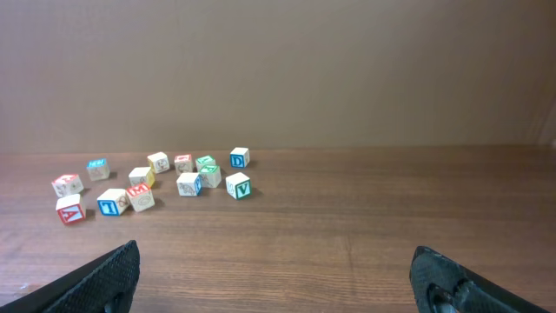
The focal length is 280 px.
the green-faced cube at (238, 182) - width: 1.6 inches.
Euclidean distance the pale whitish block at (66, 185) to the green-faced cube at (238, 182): 11.9 inches.
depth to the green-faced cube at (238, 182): 17.8 inches.
